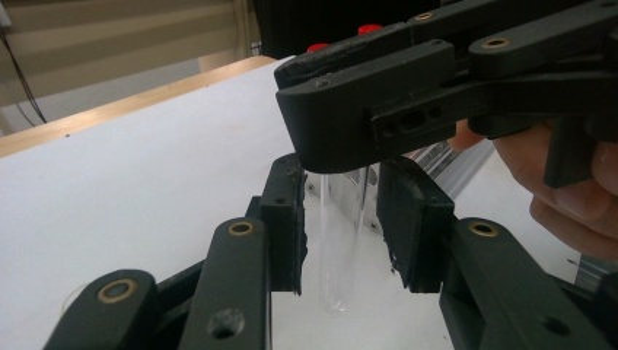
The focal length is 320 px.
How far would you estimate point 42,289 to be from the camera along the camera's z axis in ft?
0.732

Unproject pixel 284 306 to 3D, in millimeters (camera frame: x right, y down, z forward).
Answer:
(-16, 90, 214)

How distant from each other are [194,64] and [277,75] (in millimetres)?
2319

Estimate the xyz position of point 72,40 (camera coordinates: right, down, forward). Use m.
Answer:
(-0.959, -0.546, 1.271)

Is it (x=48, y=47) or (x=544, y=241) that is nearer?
(x=544, y=241)

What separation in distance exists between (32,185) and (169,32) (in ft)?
4.706

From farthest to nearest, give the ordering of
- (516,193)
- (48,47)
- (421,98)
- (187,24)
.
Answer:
(187,24), (48,47), (516,193), (421,98)

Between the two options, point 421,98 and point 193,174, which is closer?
point 421,98

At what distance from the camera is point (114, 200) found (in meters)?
0.296

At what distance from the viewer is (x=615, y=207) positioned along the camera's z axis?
0.337 ft

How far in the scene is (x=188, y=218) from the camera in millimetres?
280

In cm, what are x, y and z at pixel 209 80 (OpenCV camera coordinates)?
(-17.8, -16.7, 56.3)

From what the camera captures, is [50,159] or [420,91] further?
[50,159]

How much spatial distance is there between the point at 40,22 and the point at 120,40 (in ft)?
0.884

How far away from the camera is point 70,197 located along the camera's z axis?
0.299 metres

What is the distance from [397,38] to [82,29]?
63.55 inches

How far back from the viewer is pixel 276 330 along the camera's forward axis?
7.96 inches

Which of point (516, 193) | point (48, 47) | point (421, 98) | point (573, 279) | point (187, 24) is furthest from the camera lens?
point (187, 24)

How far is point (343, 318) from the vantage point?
0.208m

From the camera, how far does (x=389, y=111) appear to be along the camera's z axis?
0.238 ft

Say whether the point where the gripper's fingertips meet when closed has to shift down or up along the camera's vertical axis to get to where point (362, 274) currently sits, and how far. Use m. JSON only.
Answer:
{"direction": "down", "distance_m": 0.072}

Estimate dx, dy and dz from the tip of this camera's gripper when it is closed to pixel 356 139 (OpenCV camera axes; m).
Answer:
(0.002, -0.011, -0.034)

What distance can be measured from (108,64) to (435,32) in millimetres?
1651

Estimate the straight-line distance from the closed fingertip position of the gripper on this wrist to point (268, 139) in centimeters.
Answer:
28.1

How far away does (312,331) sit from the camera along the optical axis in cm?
20.2

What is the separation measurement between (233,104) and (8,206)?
10.66 inches

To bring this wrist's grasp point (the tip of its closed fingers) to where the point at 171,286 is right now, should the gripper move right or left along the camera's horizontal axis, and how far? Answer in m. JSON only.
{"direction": "left", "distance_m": 0.038}
